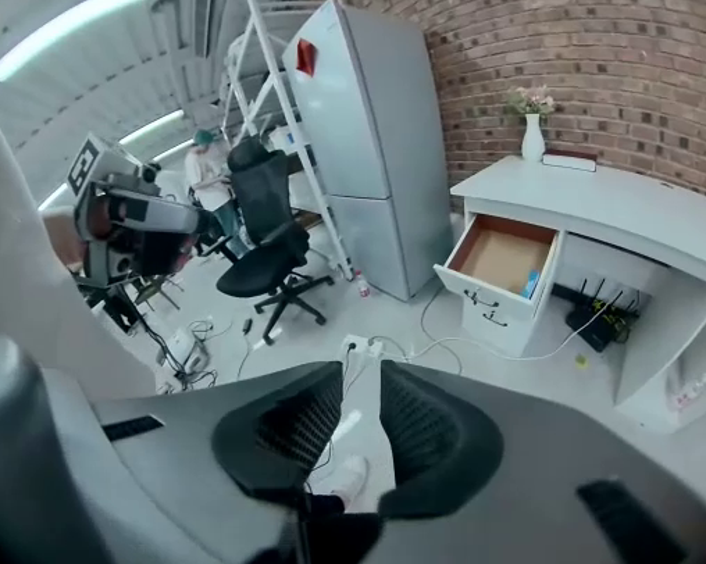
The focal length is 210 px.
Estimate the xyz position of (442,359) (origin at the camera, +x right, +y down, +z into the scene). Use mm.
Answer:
(449, 399, 1005)

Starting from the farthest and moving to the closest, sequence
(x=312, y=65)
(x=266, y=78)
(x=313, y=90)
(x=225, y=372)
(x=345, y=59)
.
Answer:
(x=225, y=372) > (x=266, y=78) > (x=313, y=90) > (x=312, y=65) > (x=345, y=59)

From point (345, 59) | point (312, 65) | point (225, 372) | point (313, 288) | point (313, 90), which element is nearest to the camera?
point (345, 59)

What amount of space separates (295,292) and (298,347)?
1.435 feet

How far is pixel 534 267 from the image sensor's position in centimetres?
57.5

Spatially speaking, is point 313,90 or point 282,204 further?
point 282,204

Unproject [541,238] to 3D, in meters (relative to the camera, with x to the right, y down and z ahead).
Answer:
(0.665, -0.137, 0.580)

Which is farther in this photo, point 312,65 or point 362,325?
point 362,325

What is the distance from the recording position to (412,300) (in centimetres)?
135.9

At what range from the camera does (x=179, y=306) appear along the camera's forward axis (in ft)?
7.342

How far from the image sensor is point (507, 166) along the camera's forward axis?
2.296 feet

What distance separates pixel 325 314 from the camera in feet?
4.908

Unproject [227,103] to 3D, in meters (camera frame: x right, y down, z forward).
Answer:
(-1.619, -2.179, 1.866)

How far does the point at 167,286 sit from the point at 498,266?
165.56 inches

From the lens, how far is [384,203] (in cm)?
92.6

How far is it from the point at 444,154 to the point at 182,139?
19.173ft

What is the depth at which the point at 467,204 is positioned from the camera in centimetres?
65.4

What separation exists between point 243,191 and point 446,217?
1.433 metres

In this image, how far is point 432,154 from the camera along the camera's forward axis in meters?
0.987

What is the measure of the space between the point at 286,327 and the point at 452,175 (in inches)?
60.97

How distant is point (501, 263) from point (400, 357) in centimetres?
68.6

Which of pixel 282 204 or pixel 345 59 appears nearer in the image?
pixel 345 59

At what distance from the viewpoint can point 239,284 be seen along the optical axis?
114.3cm
